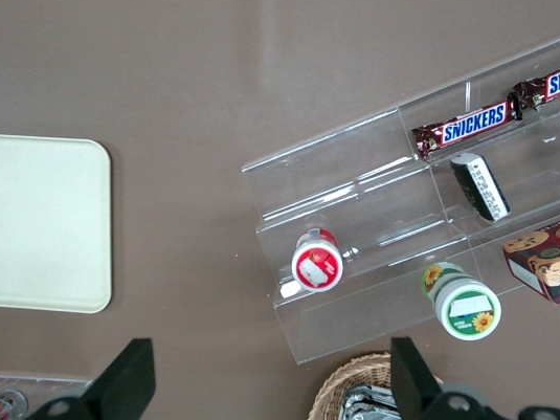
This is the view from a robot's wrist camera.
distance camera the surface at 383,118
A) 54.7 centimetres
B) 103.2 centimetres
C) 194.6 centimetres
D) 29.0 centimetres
A
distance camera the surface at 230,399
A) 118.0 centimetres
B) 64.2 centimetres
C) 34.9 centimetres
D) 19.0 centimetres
B
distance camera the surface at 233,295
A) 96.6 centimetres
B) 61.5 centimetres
B
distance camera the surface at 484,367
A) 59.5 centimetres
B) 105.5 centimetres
A
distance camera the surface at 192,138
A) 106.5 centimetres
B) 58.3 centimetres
B
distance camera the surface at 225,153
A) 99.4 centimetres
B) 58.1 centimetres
B
